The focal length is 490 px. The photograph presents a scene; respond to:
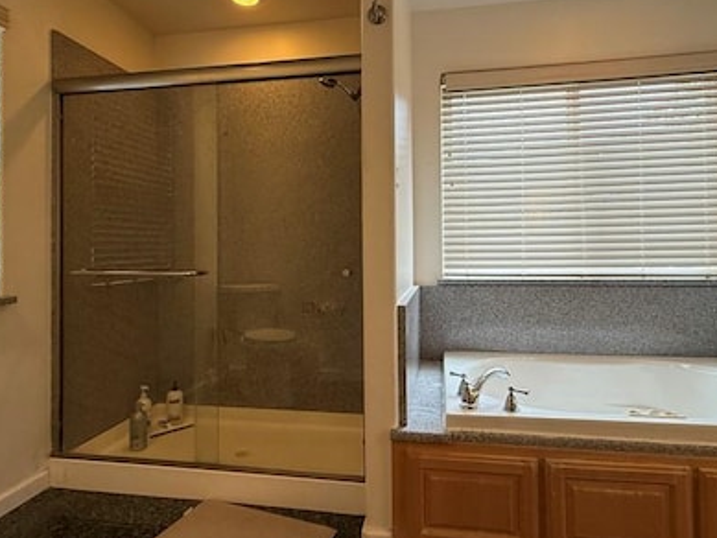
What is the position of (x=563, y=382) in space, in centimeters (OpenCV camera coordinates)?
(98, 54, 239)

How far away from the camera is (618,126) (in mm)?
2521

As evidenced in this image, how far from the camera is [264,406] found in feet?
9.04

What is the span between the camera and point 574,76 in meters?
2.51

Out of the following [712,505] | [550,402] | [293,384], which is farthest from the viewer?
[293,384]

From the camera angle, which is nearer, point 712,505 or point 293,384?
point 712,505

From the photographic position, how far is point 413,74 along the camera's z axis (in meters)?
2.68

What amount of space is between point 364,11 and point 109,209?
1.69 metres

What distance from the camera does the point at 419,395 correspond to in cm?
216

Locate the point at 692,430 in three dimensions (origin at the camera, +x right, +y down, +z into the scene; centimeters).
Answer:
(110, 52, 165)

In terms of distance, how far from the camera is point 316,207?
2668mm

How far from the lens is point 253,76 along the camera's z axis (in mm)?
2170

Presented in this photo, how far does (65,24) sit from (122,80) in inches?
15.4

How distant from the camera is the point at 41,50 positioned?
7.17 ft

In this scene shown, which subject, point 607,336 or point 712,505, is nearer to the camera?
point 712,505

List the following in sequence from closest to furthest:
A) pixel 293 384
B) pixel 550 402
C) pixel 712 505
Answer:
1. pixel 712 505
2. pixel 550 402
3. pixel 293 384

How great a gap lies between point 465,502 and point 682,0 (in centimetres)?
261

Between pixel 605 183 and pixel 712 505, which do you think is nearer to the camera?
pixel 712 505

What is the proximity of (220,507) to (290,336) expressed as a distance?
2.87ft

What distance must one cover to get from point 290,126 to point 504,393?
1708 millimetres

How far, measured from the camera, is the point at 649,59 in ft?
8.01

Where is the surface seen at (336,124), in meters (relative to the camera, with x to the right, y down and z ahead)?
(-0.11, -0.76, 2.50)

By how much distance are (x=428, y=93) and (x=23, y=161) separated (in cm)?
201
